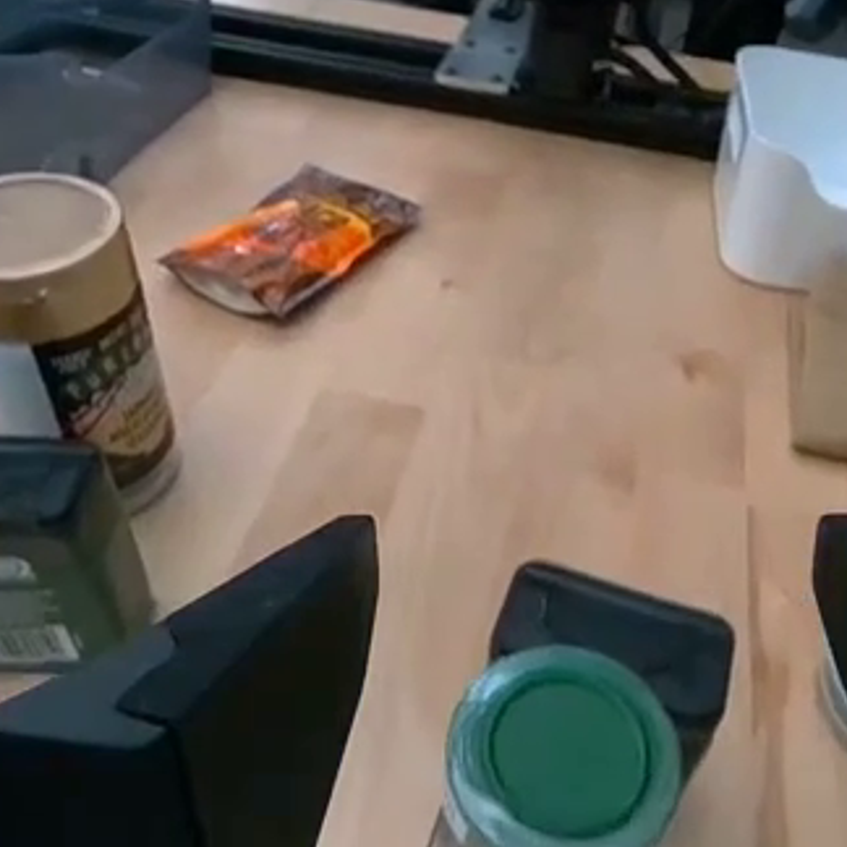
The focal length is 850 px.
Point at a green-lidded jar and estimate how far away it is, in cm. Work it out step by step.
Location: (565, 777)
Edge pixels: (448, 762), (680, 762)
Apparent span = 680 - 448 = 232 px
Physical span ≈ 4.4 cm
Distance = focal length * physical span / apparent span = 850 * 4.4 / 232 = 16.1 cm
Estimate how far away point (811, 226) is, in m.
0.435
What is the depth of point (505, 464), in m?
0.356
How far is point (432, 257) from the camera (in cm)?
45.7
